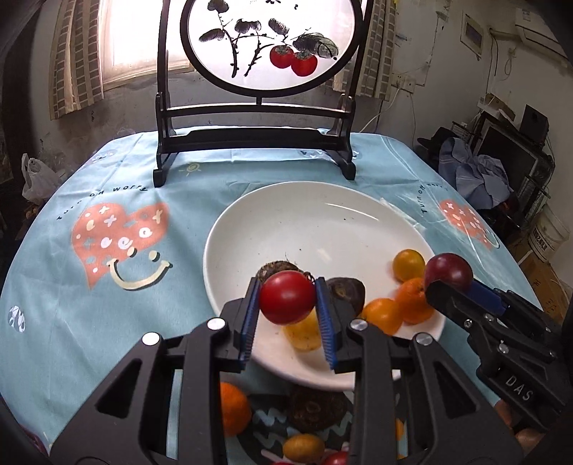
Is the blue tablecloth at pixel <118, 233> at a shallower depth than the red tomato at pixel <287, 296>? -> No.
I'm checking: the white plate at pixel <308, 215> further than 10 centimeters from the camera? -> Yes.
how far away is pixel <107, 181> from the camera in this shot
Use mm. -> Depth: 297 millimeters.
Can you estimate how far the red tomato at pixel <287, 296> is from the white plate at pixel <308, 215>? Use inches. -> That's roughly 7.4 inches.
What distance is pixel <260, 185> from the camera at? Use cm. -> I'd estimate 32.2 centimeters.
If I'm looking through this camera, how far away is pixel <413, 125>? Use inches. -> That's 41.1 inches.
